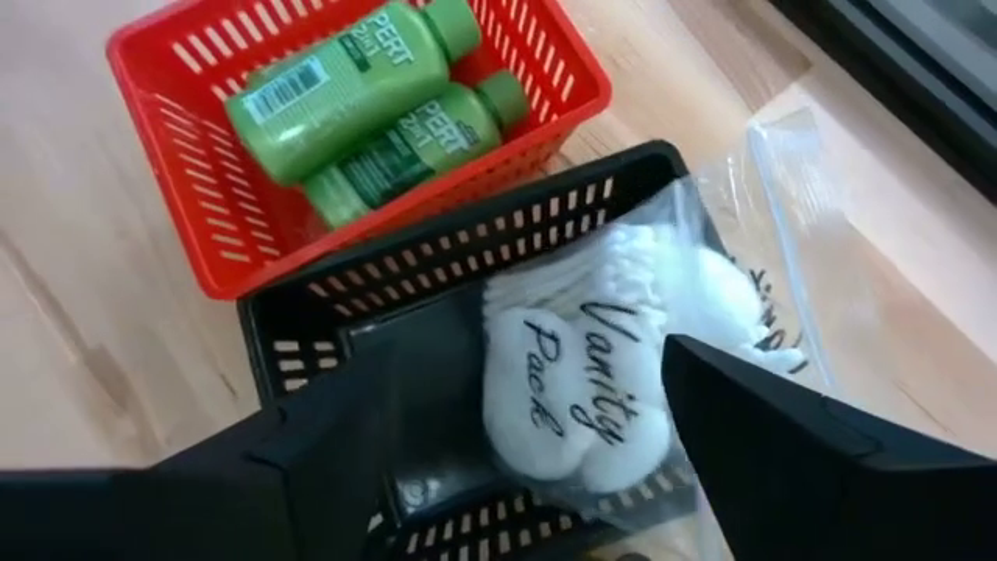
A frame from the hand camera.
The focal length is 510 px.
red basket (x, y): (218, 234)
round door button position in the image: Not in frame
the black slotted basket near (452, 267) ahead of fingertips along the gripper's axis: 9 cm
